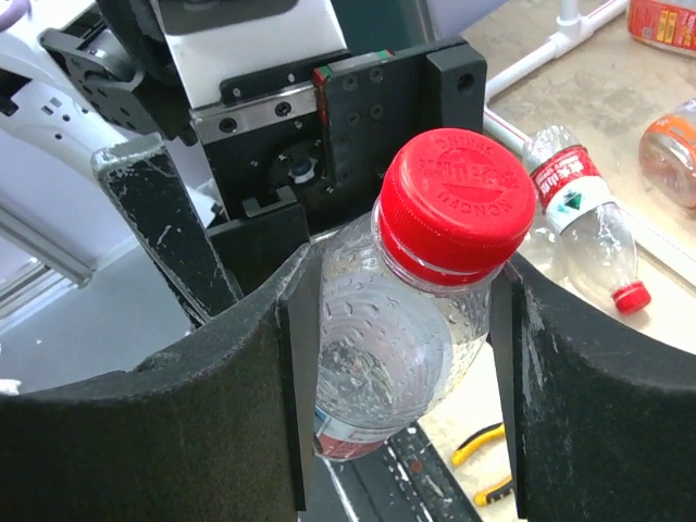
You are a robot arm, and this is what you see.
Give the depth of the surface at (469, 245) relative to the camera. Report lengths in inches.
That's 3.9 inches.
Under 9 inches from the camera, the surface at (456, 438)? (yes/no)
No.
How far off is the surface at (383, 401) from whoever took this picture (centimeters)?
Maybe 14.3 centimeters.
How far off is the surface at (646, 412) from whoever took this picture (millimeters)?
Looks like 51 millimeters.
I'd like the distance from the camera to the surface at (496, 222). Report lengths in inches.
Maybe 4.0 inches.
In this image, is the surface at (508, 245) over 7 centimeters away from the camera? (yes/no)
Yes.
